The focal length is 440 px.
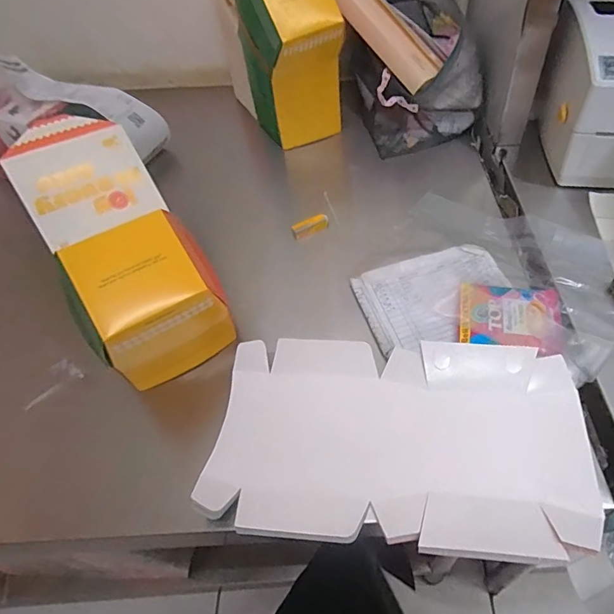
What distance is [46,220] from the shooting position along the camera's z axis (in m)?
0.434

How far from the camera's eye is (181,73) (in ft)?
3.066

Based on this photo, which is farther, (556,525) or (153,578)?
(153,578)

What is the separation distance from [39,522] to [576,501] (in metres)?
0.514

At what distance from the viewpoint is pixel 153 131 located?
2.255 feet

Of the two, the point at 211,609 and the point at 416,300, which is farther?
the point at 211,609

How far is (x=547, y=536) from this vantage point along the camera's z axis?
0.312m

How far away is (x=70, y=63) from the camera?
93.5cm

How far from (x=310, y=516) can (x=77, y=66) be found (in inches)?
38.83

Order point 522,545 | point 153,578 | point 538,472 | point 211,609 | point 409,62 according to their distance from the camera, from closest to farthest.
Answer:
point 522,545
point 538,472
point 409,62
point 153,578
point 211,609

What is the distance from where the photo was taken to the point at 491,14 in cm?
69.3

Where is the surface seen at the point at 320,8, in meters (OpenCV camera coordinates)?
(0.022, -0.377, 0.543)

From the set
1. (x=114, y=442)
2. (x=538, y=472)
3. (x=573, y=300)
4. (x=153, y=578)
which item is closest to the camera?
(x=538, y=472)

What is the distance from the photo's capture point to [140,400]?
0.517 metres

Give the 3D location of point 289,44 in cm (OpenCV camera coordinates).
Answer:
(-1.7, -33.1, 54.9)

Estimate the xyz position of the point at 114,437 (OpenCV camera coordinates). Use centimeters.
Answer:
(-19.9, 13.8, 50.6)

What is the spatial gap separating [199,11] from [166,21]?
0.245 feet

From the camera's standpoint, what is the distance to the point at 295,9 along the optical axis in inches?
21.01

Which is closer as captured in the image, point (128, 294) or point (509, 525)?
point (509, 525)

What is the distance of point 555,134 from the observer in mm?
539

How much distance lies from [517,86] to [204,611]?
3.874 feet

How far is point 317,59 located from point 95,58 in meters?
0.542

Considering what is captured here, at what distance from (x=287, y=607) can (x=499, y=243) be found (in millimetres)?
510
